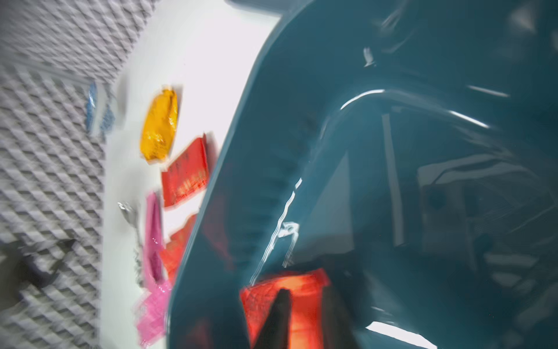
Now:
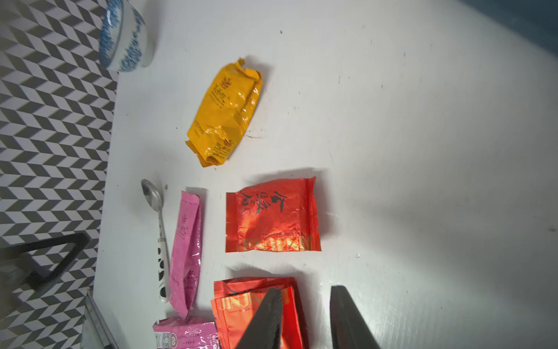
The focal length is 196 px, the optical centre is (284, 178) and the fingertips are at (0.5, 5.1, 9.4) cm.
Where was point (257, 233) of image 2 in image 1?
[178, 185]
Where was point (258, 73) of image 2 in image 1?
[172, 91]
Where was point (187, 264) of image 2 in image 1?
[151, 246]
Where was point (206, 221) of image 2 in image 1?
[161, 209]
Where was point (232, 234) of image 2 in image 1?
[167, 198]
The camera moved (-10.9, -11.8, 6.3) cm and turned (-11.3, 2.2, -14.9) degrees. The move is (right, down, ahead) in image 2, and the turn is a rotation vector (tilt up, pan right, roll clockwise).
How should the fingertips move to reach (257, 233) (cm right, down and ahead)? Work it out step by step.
In image 1: (178, 185)
Lens distortion: small
Without the rotation = (178, 185) rotated by (11.3, -2.2, 14.9) degrees = (172, 116)
Shift in y = 116 − 233 = -117 px
Pixels from centre = 116 − 178 = -62 px
Depth = (focal length × move down − pixels from centre × move ahead) / shift = (196 × (-11.8) − (-62) × 6.3) / (-117) = (-2312.8 − (-390.6)) / (-117) = -1922.2 / (-117) = 16.4 cm
Right of the camera ≈ -2.3 cm
Down from the camera ≈ 4.3 cm
Offset = (right, down, depth) − fingertips = (-2.3, 4.3, 16.4) − (0.5, 5.1, 9.4) = (-2.8, -0.8, 7.0) cm
Between the fingers? no
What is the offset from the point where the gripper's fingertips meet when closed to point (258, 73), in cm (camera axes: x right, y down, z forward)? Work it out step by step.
In image 1: (172, 91)
Lens distortion: small
Without the rotation = (172, 91) rotated by (11.3, -2.2, 14.9) degrees = (182, 4)
Shift in x = 182 − 258 = -76 px
Pixels from centre = 182 − 284 = -102 px
Depth = (focal length × move right − pixels from centre × move ahead) / shift = (196 × (-10.9) − (-102) × 6.3) / (-76) = (-2136.4 − (-642.6)) / (-76) = -1493.8 / (-76) = 19.7 cm
Right of the camera ≈ -2.7 cm
Down from the camera ≈ -9.9 cm
Offset = (right, down, depth) − fingertips = (-2.7, -9.9, 19.7) − (0.5, 5.1, 9.4) = (-3.2, -15.0, 10.3) cm
Between the fingers? no
